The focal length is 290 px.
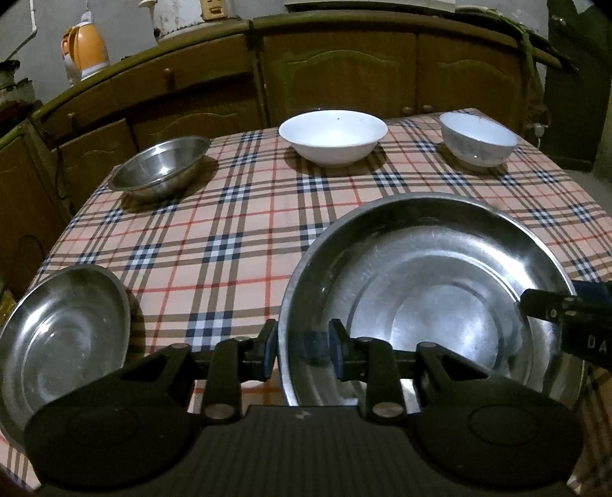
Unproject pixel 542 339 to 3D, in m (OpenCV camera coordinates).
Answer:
(0.171, 0.057, 0.147)

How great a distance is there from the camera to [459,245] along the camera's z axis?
0.202 meters

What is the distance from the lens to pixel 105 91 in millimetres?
521

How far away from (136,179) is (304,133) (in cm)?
27.8

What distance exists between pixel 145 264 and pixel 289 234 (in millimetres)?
164

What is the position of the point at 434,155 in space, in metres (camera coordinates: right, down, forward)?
(0.204, -0.166, 0.398)

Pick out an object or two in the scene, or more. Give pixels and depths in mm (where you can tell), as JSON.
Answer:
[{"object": "steel bowl", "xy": [161, 168], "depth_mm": 411}, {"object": "large steel plate", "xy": [428, 291], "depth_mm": 192}, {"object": "deeper white bowl", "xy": [478, 140]}, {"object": "smaller steel plate", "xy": [57, 337]}, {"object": "wide white bowl", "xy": [333, 136], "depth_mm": 419}]

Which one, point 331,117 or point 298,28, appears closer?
point 331,117

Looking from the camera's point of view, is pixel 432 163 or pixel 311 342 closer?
pixel 311 342

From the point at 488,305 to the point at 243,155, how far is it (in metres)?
0.411

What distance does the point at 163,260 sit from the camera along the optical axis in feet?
0.930

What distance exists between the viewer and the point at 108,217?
361 millimetres

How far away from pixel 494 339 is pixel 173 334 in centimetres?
25.2

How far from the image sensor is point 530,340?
0.501 ft

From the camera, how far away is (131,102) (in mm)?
559

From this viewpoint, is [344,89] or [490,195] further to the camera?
[344,89]

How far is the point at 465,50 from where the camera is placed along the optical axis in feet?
1.600

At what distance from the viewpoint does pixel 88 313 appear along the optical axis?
228 millimetres
